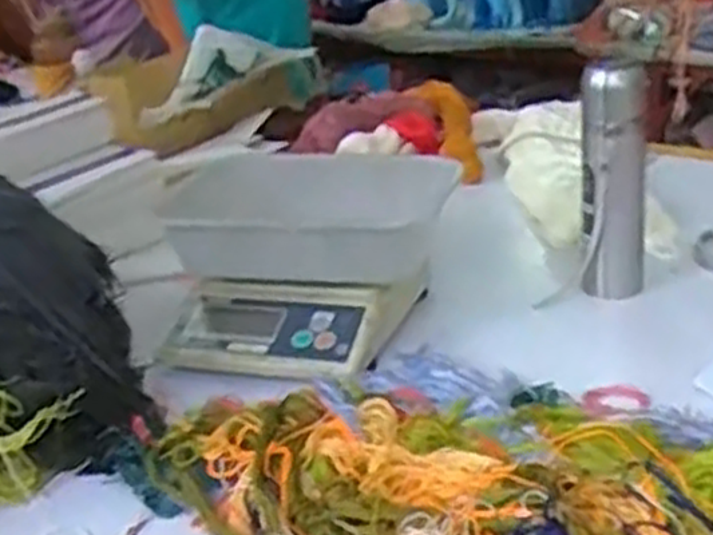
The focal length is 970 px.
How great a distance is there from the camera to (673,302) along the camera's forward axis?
97.2 centimetres

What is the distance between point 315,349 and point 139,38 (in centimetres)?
200.7

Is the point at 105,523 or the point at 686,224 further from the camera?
the point at 686,224

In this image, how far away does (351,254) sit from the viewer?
0.93 metres

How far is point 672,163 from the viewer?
4.184 feet

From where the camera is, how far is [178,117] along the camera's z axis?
1446 mm

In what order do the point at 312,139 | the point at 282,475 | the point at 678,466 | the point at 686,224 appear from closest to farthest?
the point at 678,466 < the point at 282,475 < the point at 686,224 < the point at 312,139

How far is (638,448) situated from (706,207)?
0.72 m

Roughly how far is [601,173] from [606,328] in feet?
0.51

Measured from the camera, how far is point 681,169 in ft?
4.19

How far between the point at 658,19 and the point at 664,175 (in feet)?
4.72

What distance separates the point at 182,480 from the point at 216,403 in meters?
0.11

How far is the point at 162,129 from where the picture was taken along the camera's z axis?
143.3cm

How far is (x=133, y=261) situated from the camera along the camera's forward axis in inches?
44.19

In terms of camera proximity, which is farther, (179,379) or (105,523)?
(179,379)

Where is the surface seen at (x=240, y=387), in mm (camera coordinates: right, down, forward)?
(-101, 105, 847)

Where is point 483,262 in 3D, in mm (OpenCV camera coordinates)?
(203, -7, 1537)

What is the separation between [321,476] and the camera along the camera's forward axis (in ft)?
2.21

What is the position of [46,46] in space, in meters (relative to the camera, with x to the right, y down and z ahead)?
(-0.518, -0.370, 1.632)

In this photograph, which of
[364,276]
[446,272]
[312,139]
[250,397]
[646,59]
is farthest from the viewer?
[646,59]

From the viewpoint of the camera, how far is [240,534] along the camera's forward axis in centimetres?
65.6

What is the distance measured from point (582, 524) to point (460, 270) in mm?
1004

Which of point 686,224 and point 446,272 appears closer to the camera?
point 686,224
